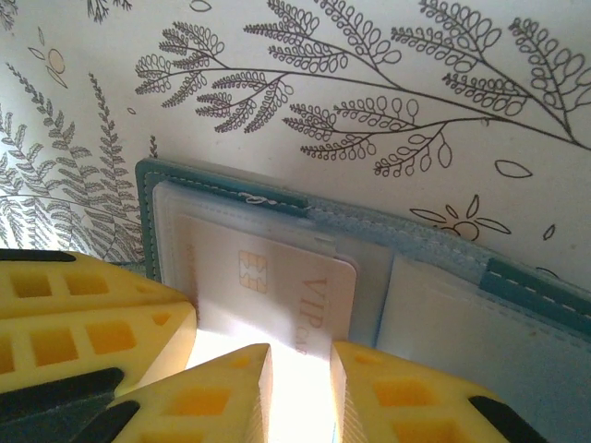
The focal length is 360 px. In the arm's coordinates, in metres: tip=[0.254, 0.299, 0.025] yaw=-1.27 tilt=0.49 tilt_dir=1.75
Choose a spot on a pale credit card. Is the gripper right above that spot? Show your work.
Pale credit card: pixel (276, 286)
Going straight down, the gripper lands at: (307, 351)
Gap right in the picture ≈ -0.009 m
Gap up in the picture ≈ 0.018 m
Picture right, in the arm's axes = (cos(yaw), sin(yaw)) = (cos(-1.27), sin(-1.27)) = (0.296, -0.955)
Picture up, in the arm's axes = (-sin(yaw), cos(yaw)) = (0.955, 0.296)
Move = gap right * picture right + gap up * picture up = -0.009 * (0.296, -0.955) + 0.018 * (0.955, 0.296) = (0.015, 0.014) m
Target = tip + move = (0.254, 0.299) + (0.015, 0.014) = (0.269, 0.313) m
Length of the move = sqrt(0.015^2 + 0.014^2) = 0.021 m
Lined up (within 0.02 m)? 0.021 >= 0.02, so no
